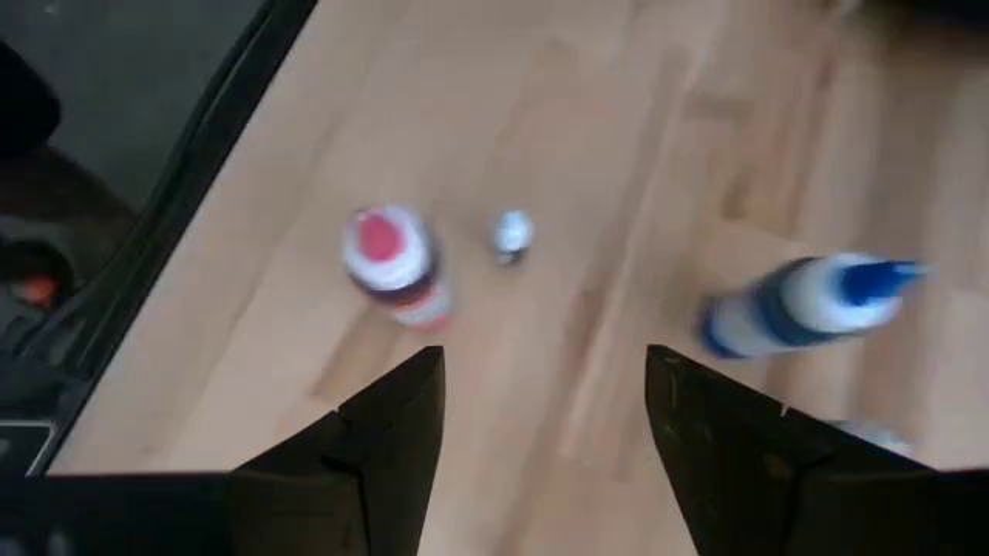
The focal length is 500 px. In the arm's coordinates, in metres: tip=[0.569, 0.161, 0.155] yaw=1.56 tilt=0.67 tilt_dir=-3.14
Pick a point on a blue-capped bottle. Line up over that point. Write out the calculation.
Blue-capped bottle: at (804, 301)
Where the gripper would land: (526, 406)
Error right in the picture: about 0.097 m
Error up in the picture: about 0.030 m
Picture right, in the arm's axes = (cos(yaw), sin(yaw)) = (cos(1.56), sin(1.56)) = (0.011, 1.000)
Picture up, in the arm's axes = (-sin(yaw), cos(yaw)) = (-1.000, 0.011)
Move = error right * picture right + error up * picture up = 0.097 * (0.011, 1.000) + 0.030 * (-1.000, 0.011) = (-0.029, 0.097) m
Goal = tip + move = (0.569, 0.161) + (-0.029, 0.097) = (0.540, 0.258) m
Length of the move = sqrt((-0.029)^2 + 0.097^2) = 0.101 m
Lined up already (within 0.02 m)? 0.101 >= 0.02, so no
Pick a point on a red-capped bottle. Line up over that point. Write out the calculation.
Red-capped bottle: at (394, 271)
Where the gripper would land: (526, 406)
Error right in the picture: about -0.047 m
Error up in the picture: about 0.038 m
Picture right, in the arm's axes = (cos(yaw), sin(yaw)) = (cos(1.56), sin(1.56)) = (0.011, 1.000)
Picture up, in the arm's axes = (-sin(yaw), cos(yaw)) = (-1.000, 0.011)
Move = error right * picture right + error up * picture up = -0.047 * (0.011, 1.000) + 0.038 * (-1.000, 0.011) = (-0.039, -0.047) m
Goal = tip + move = (0.569, 0.161) + (-0.039, -0.047) = (0.530, 0.114) m
Length of the move = sqrt((-0.039)^2 + (-0.047)^2) = 0.061 m
Lined up already (within 0.02 m)? 0.061 >= 0.02, so no
